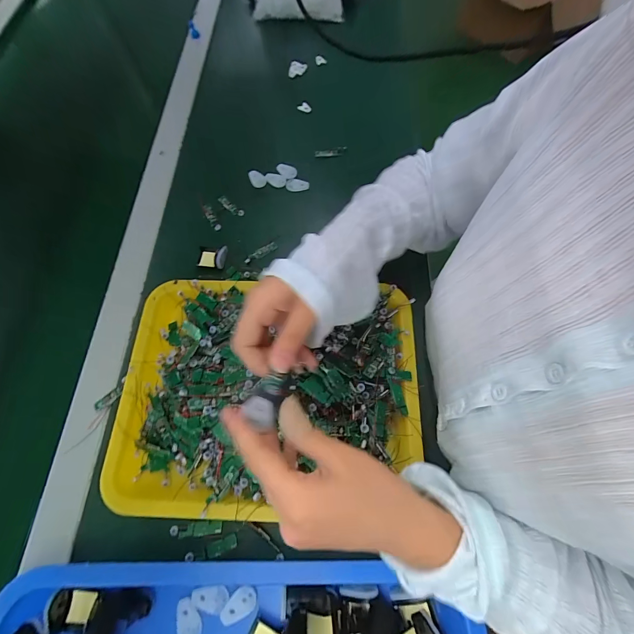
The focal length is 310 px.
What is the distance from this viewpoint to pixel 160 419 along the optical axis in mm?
351

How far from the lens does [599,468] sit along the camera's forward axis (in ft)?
0.550

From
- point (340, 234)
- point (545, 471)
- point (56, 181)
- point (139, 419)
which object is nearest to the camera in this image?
point (545, 471)

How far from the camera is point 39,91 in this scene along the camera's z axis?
88.1 cm

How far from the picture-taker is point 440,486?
0.233 meters

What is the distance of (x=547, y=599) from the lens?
20.5 centimetres

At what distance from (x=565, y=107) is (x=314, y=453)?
0.269 metres

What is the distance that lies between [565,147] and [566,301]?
9.9cm

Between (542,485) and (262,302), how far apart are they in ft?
0.693

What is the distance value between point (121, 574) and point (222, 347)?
225 mm

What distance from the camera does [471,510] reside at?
0.211 m

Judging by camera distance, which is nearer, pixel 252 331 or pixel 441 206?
pixel 252 331

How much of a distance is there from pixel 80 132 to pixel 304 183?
96.7 centimetres

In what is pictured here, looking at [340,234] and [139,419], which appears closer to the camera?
[340,234]

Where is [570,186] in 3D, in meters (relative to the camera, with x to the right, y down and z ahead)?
(0.155, -0.080, 0.192)

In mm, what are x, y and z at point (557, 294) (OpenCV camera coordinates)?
(146, -14, 190)

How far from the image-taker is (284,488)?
183 millimetres

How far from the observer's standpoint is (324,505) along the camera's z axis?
179mm

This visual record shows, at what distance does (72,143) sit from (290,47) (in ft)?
2.550

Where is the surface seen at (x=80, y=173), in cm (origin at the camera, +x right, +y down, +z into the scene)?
(-83.3, -50.5, 110.7)

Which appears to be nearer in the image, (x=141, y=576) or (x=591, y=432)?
(x=591, y=432)

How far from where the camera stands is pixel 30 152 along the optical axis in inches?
39.14

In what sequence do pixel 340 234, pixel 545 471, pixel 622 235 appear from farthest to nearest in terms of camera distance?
pixel 340 234 → pixel 545 471 → pixel 622 235
